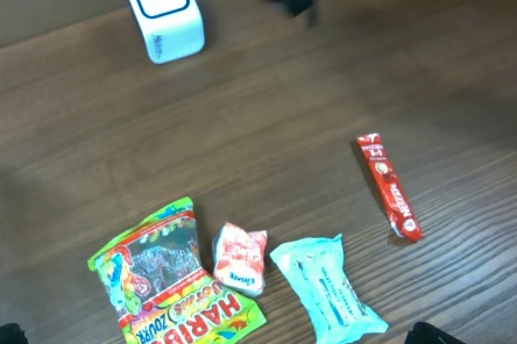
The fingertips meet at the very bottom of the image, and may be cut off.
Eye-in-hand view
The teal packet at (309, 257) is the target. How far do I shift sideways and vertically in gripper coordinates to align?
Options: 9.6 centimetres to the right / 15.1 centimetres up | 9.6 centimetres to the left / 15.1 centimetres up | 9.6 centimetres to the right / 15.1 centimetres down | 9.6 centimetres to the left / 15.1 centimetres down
9.6 centimetres to the right / 15.1 centimetres down

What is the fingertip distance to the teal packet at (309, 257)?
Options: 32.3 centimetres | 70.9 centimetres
32.3 centimetres

